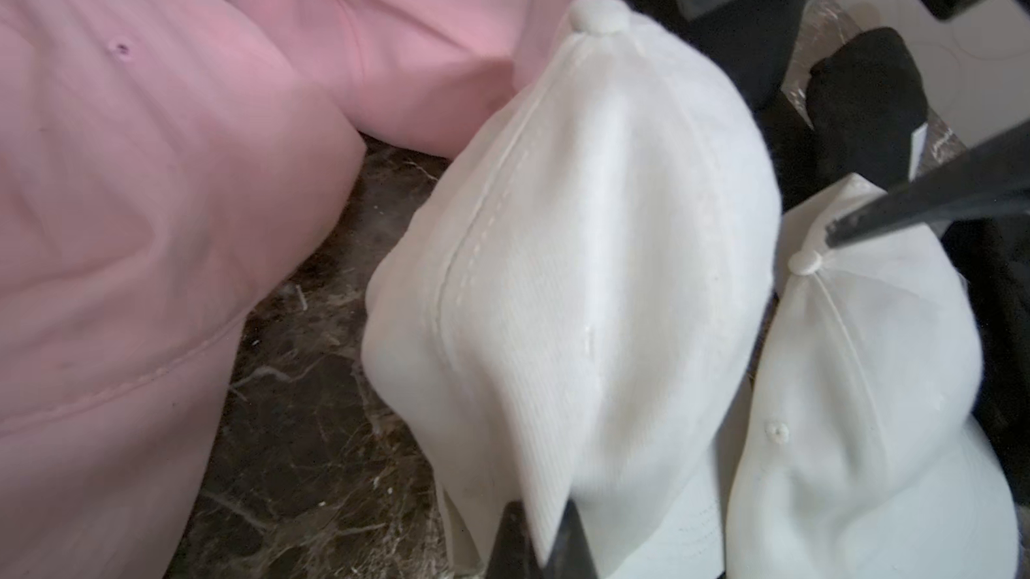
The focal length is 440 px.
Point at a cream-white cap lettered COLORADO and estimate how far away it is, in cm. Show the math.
Position in the image: (571, 286)
Endpoints: (528, 522), (620, 0)
Size in the image = sqrt((620 - 528)^2 + (522 - 0)^2) = 530 px
Physical size ≈ 10.2 cm
Distance from the camera = focal length * physical size / size in the image = 440 * 10.2 / 530 = 8.5 cm
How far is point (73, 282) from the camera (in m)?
0.125
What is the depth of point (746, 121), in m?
0.099
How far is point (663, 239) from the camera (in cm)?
8.4
